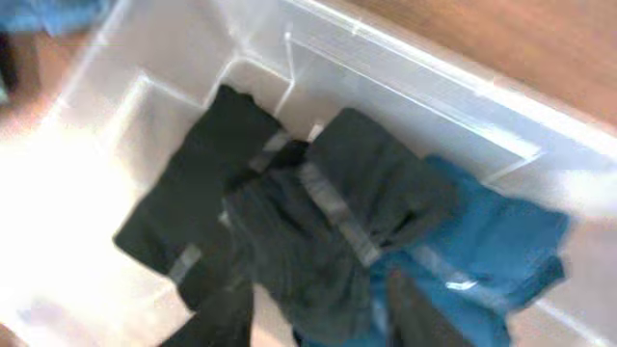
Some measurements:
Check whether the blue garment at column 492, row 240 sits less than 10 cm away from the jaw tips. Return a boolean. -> false
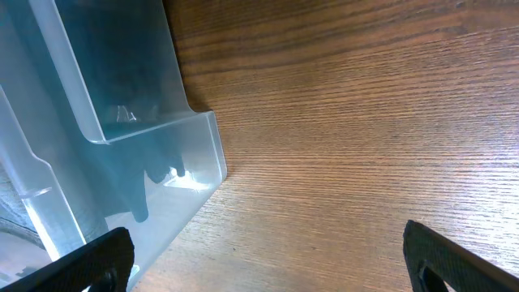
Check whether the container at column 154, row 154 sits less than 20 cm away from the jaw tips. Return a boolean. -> true
